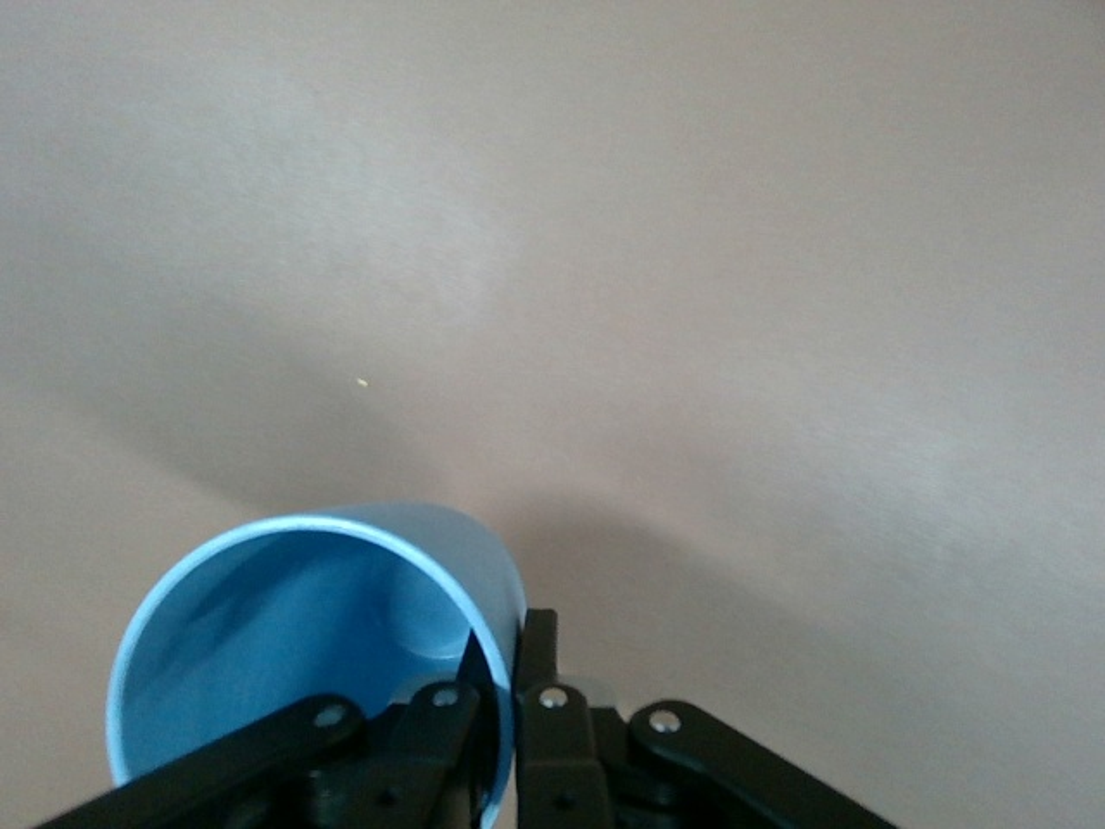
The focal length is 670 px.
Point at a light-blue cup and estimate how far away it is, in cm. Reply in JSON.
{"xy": [358, 603], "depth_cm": 21.5}
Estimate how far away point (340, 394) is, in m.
0.301
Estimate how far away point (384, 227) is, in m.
0.291
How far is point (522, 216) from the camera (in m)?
0.288
